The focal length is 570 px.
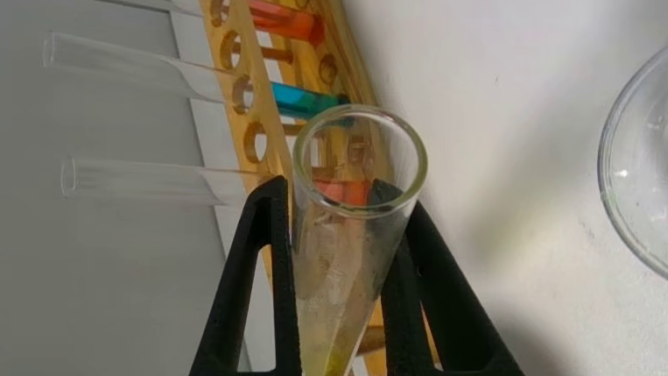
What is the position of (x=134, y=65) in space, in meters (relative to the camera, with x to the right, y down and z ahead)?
(-0.181, -0.111, 0.504)

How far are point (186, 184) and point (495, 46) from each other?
296 millimetres

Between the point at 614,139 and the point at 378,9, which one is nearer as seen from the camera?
the point at 614,139

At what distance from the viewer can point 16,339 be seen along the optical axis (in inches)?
14.07

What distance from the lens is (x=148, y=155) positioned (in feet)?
1.566

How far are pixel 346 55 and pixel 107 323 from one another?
0.255m

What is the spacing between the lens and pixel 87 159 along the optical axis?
440 millimetres

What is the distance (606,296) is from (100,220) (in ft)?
1.144

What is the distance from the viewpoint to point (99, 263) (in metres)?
0.413

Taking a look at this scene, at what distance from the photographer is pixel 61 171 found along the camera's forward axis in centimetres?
42.3

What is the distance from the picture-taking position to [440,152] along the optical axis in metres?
0.313

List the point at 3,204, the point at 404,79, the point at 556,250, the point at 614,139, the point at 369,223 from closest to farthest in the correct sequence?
the point at 369,223
the point at 614,139
the point at 556,250
the point at 404,79
the point at 3,204

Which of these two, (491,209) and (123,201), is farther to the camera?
(123,201)

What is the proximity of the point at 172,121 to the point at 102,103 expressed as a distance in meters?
0.064

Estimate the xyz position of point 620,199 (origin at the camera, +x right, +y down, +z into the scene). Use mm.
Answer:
(118, 5, 243)

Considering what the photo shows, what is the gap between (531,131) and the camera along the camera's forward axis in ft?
0.897

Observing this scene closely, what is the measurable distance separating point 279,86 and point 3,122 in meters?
0.239

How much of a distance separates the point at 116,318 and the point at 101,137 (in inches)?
5.99

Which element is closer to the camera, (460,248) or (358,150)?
(358,150)

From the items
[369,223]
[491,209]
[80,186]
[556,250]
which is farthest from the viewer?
[80,186]

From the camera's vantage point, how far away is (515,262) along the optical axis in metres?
0.280

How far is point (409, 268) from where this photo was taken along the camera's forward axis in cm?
10.7

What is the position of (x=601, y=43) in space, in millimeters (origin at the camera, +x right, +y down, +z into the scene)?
(111, -60, 249)
